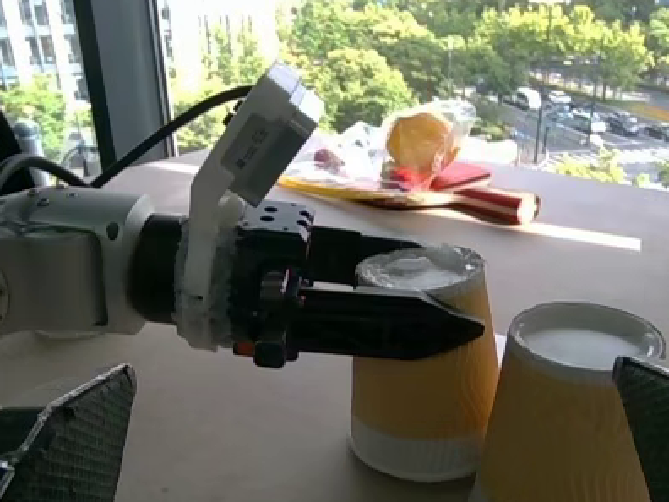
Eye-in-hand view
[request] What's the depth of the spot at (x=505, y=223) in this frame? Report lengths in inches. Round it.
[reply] I'd estimate 24 in.
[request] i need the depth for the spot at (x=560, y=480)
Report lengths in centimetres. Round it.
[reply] That's 23 cm.
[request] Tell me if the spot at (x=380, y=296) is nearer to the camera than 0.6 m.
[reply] Yes.
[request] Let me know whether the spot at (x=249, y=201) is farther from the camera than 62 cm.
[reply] No.
